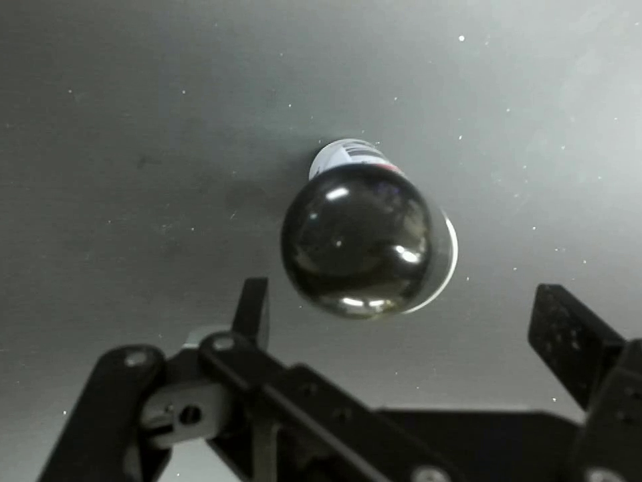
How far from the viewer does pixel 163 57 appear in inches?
11.56

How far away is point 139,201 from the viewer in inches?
12.73

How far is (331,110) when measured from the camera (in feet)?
1.02

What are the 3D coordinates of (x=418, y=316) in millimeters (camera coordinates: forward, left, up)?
(370, -73, -57)

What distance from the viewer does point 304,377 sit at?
0.307 feet

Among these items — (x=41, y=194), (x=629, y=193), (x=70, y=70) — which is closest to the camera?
(x=70, y=70)

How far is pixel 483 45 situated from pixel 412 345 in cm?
21.6

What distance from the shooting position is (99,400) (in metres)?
0.09

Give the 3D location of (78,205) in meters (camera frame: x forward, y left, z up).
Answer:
(0.321, 0.160, 0.024)

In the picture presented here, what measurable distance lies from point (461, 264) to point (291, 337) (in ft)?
0.45

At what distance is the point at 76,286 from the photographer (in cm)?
34.1

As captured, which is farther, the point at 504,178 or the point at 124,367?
the point at 504,178

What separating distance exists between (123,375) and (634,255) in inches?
14.90

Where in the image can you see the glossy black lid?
[356,242]

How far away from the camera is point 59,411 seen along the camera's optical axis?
0.38 m

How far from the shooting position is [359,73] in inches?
12.03

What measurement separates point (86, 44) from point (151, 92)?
0.04m
